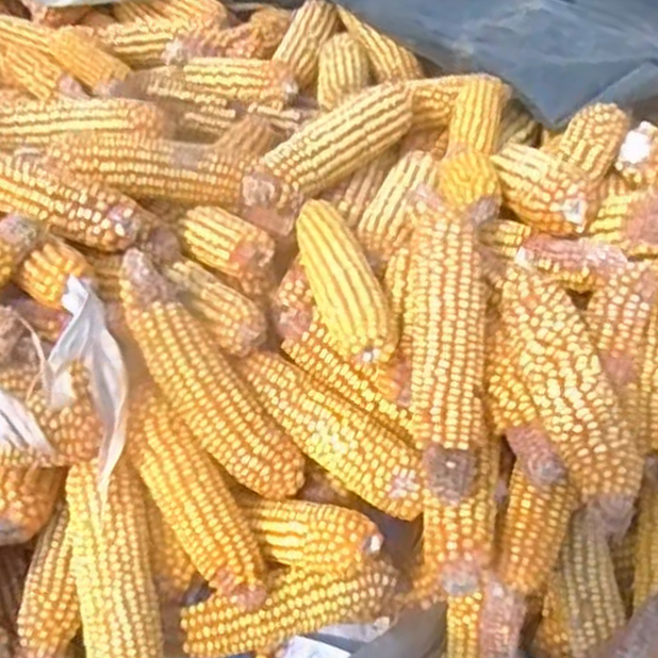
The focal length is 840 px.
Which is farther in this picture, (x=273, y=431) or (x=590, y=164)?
(x=590, y=164)

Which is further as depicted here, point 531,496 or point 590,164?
point 590,164

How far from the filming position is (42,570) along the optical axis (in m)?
0.573

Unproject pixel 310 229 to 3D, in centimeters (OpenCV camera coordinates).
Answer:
(-1.3, -7.3, 64.2)

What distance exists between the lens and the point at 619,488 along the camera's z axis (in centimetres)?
47.9

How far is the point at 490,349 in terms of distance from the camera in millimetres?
568

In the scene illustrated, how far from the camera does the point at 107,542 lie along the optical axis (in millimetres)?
553

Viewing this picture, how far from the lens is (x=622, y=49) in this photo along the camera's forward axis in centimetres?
80.0

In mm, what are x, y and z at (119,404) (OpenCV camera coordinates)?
(-142, 53, 579)

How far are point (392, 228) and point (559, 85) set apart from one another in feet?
0.792

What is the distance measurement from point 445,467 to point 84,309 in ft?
0.885

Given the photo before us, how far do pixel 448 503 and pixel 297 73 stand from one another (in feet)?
1.754

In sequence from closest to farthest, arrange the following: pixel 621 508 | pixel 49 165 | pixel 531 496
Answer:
pixel 621 508, pixel 531 496, pixel 49 165

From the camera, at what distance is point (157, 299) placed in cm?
58.8

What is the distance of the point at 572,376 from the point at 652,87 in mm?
375

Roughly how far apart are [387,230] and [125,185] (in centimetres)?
21.1

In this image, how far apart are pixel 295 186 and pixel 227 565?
0.293 meters

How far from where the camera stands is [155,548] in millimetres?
585

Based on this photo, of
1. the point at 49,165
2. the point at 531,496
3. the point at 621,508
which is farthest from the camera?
the point at 49,165

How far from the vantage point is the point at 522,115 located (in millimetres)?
829

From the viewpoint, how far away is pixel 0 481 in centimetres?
57.1

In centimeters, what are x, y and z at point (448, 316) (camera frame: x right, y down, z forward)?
(7.8, -0.7, 54.2)

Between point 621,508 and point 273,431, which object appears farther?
point 273,431
